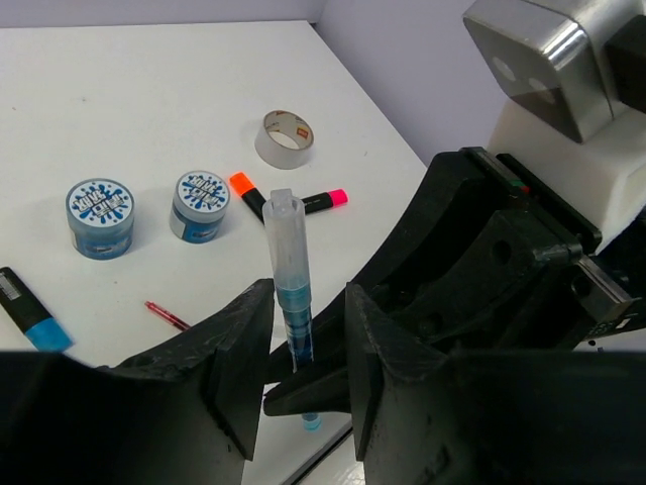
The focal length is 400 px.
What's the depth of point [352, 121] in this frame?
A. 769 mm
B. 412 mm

A

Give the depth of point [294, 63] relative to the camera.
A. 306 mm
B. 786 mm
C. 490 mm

B

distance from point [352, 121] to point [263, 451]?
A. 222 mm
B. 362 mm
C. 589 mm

C

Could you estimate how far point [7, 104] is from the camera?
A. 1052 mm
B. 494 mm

B

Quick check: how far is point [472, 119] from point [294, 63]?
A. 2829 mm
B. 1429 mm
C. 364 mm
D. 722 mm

C

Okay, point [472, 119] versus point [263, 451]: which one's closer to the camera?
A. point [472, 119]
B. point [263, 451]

B

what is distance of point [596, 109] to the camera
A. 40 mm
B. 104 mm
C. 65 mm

B

